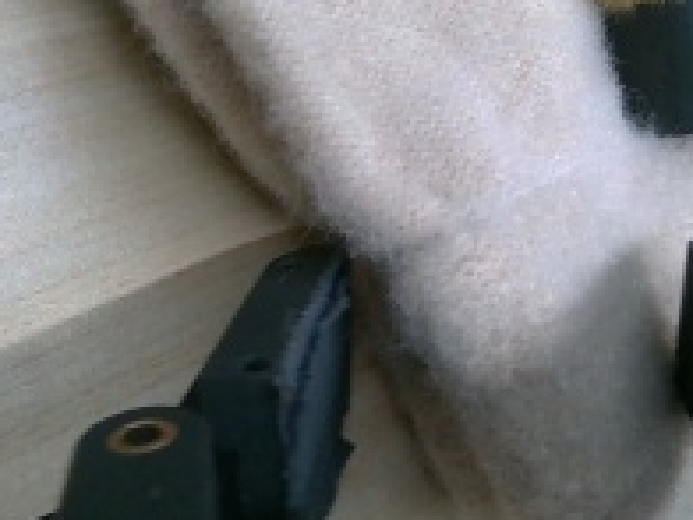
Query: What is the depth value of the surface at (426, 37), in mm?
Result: Around 100 millimeters.
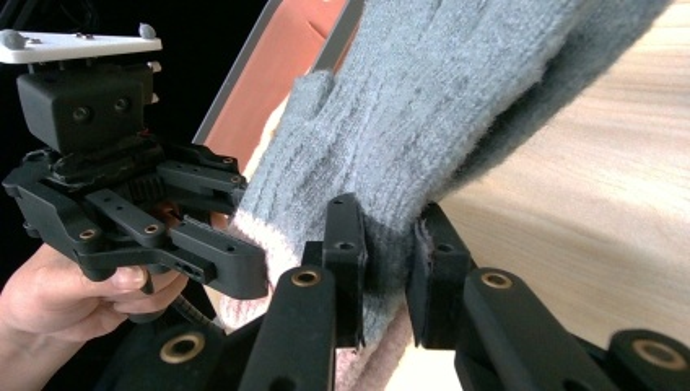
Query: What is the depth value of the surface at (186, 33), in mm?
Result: Around 860 millimeters.
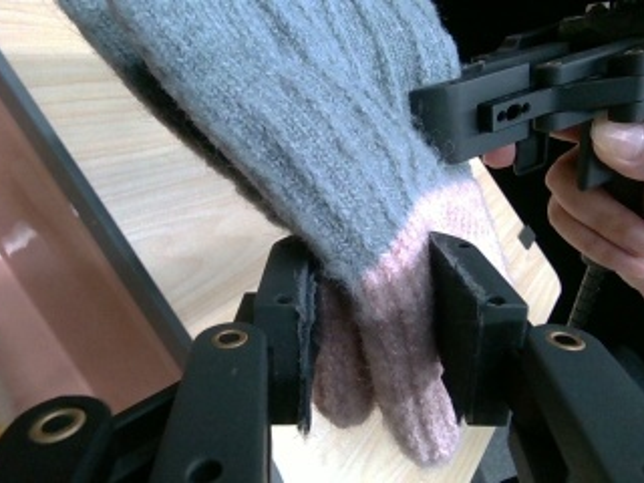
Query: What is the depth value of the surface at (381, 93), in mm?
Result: Around 129 millimeters.
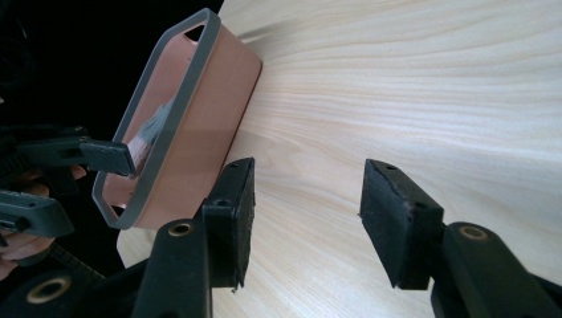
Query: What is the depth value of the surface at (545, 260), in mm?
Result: Around 132 millimeters.
